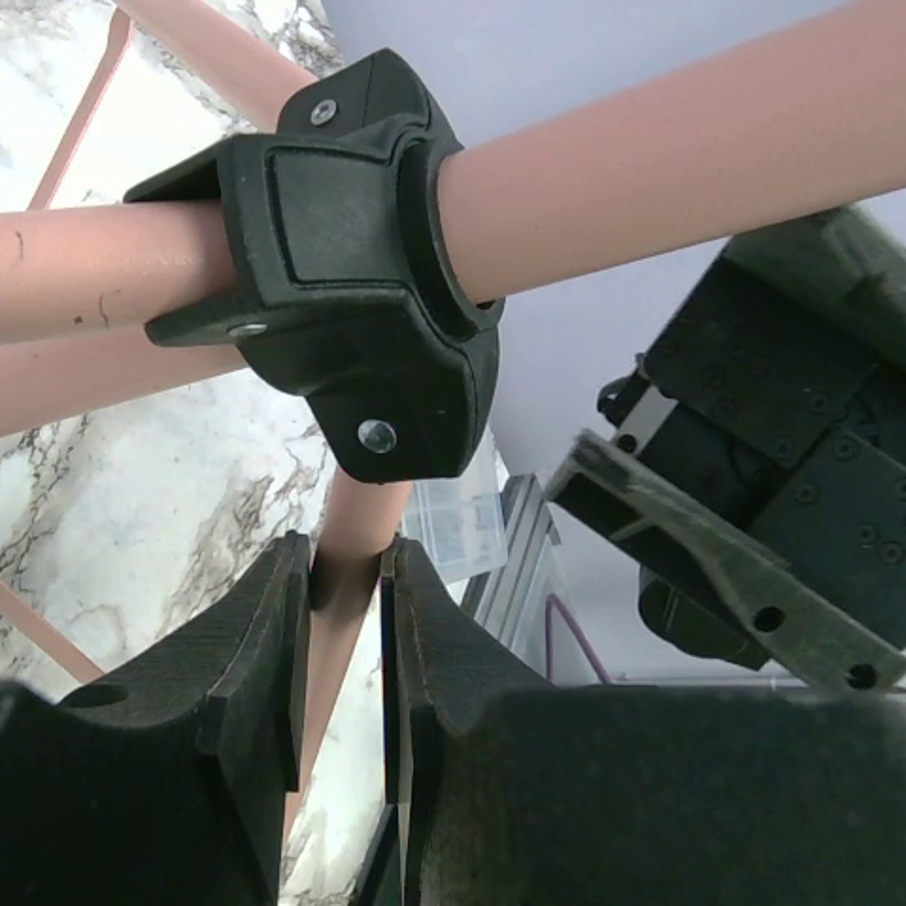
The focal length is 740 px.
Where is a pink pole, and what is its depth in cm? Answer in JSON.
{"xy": [844, 108], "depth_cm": 7.9}
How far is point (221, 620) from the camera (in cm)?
9.8
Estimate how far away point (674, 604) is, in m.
0.308
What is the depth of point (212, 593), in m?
0.352
